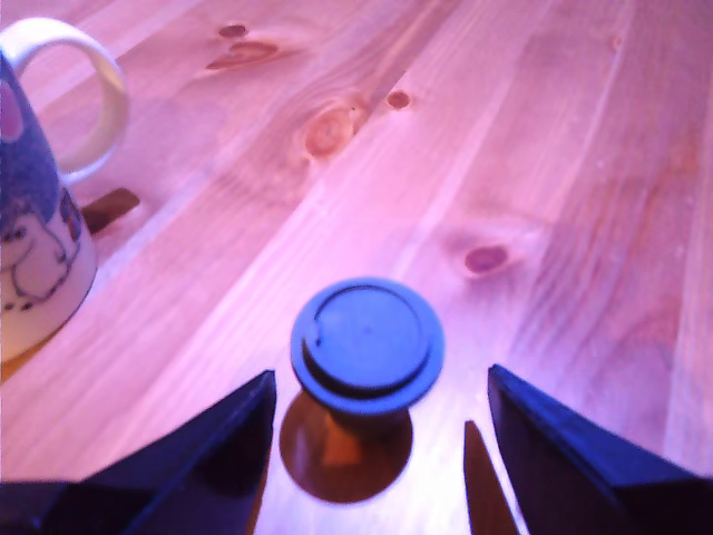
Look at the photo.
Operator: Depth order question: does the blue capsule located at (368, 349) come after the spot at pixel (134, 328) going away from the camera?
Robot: no
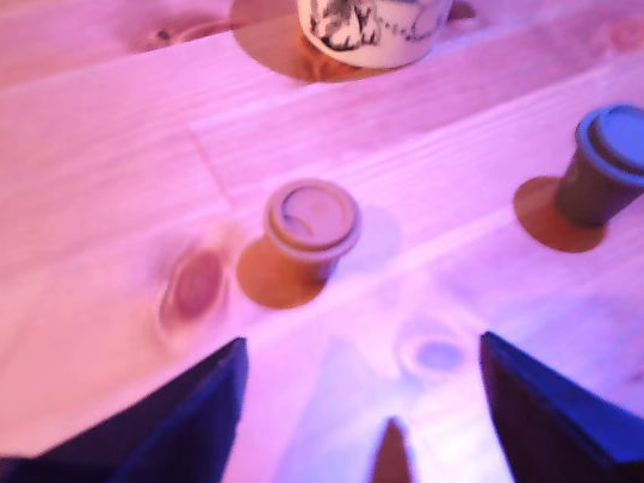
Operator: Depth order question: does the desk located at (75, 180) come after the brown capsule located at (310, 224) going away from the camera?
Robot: yes
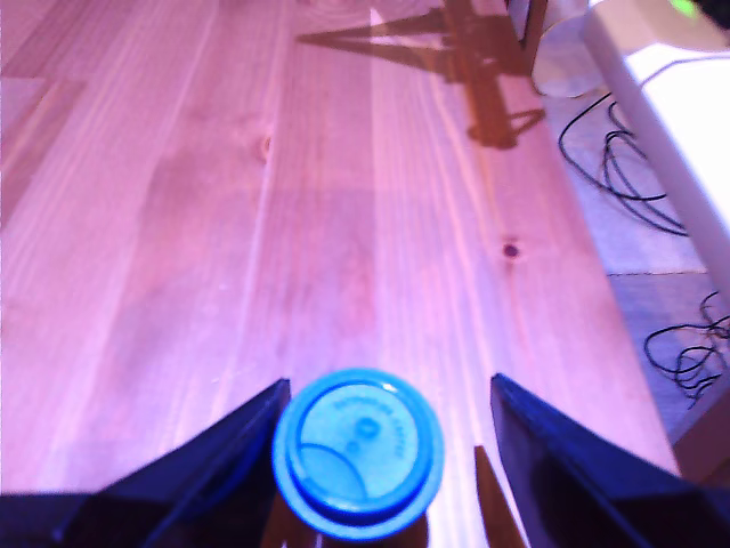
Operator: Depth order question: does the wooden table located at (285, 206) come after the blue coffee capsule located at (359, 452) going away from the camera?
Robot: yes
